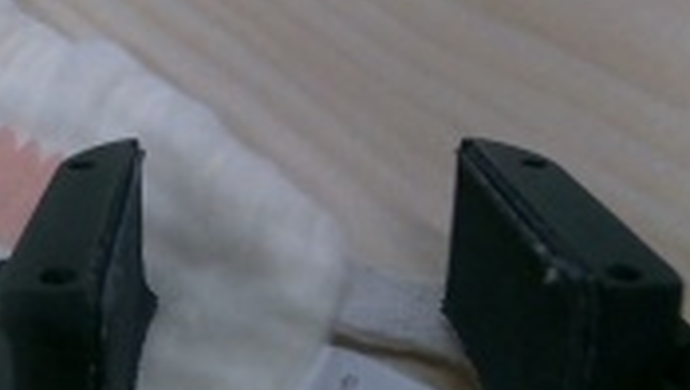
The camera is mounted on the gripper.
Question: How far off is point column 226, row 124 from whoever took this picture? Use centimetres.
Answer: ~12.3 centimeters

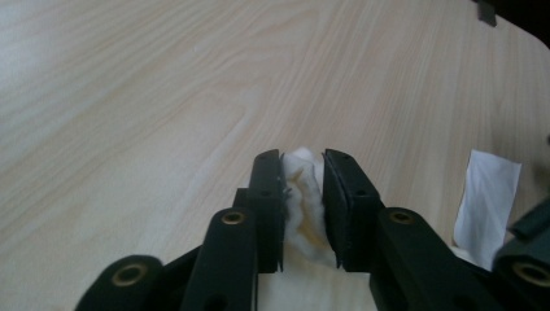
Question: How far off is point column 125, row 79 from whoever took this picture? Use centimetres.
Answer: ~14.7 centimeters

